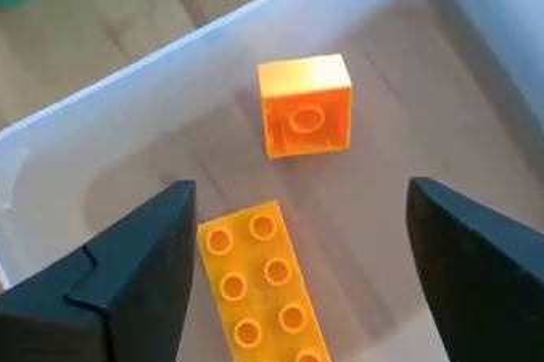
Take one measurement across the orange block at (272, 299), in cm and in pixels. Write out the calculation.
True size ≈ 3.0 cm
Endpoints: (221, 317), (305, 289)
Apparent size = √((305 − 221)² + (317 − 289)²) = 89 px
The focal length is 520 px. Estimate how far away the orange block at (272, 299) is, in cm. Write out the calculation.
Distance from the camera = focal length × true size ÷ apparent size = 520 × 3.0 ÷ 89 = 17.5 cm
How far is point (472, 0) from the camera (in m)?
0.22
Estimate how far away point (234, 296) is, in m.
0.18
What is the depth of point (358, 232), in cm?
20.7
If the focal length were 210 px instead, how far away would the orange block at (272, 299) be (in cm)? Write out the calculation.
Distance from the camera = focal length × true size ÷ apparent size = 210 × 3.0 ÷ 89 = 7.1 cm
